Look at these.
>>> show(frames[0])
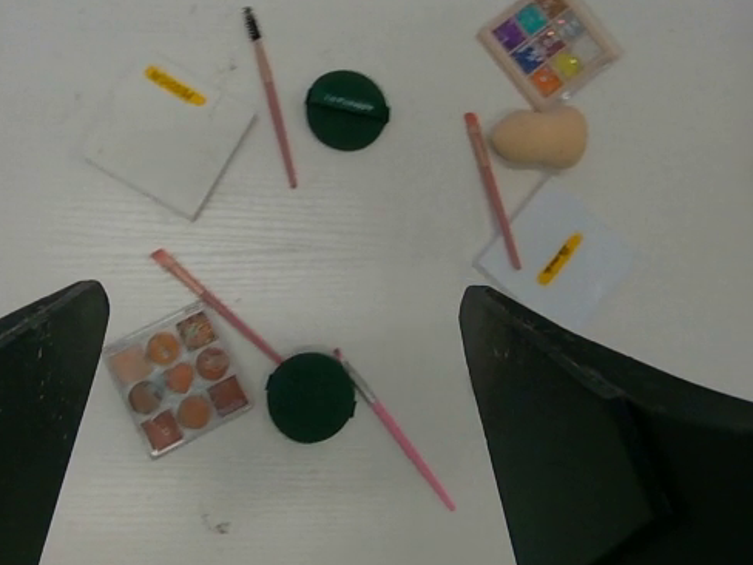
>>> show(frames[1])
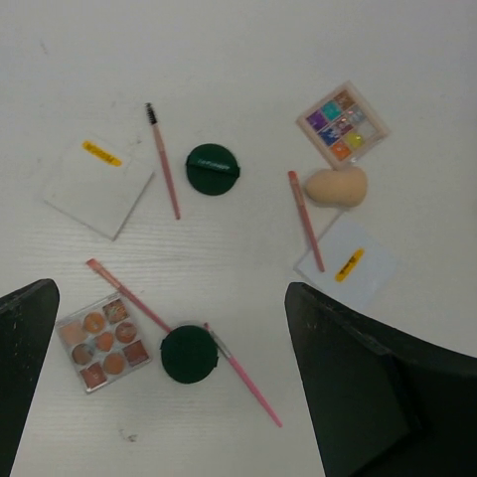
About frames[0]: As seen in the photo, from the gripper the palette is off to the right.
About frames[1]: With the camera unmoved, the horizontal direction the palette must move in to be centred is left.
